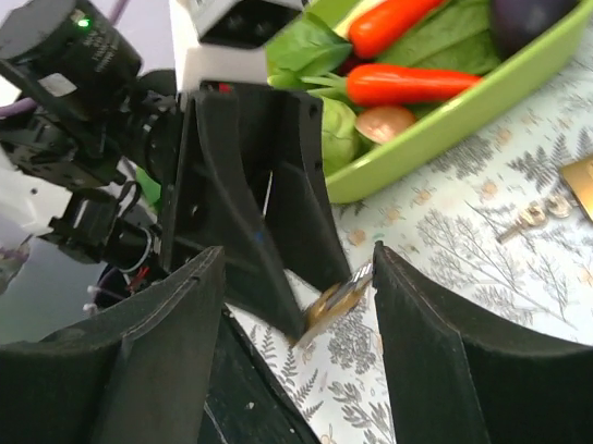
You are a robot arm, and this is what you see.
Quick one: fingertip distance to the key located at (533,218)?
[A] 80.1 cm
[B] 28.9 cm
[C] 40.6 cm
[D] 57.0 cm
B

